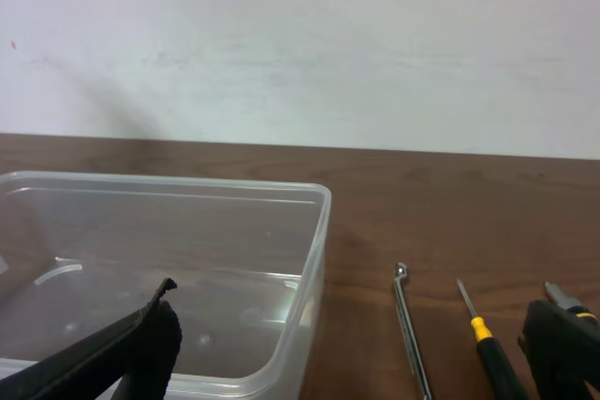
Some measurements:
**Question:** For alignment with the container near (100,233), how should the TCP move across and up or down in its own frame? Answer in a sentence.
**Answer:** The in-plane displacement from the gripper axis to the container near (100,233) amounts to 25.2 cm to the left and 11.2 cm down.

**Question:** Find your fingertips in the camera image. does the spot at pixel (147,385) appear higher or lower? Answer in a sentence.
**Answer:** The spot at pixel (147,385) is lower in the camera image.

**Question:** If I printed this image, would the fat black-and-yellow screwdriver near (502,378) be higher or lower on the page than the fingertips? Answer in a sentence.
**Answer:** The fat black-and-yellow screwdriver near (502,378) is lower in the image.

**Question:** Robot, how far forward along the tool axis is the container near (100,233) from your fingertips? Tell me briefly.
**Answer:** Approx. 24.1 cm.

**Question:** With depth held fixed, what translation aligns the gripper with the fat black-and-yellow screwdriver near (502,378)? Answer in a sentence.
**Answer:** Shift it 10.6 cm to the right and 14.4 cm down.

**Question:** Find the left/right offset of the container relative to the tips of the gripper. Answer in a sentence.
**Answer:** It comes to 25.2 cm to the left.

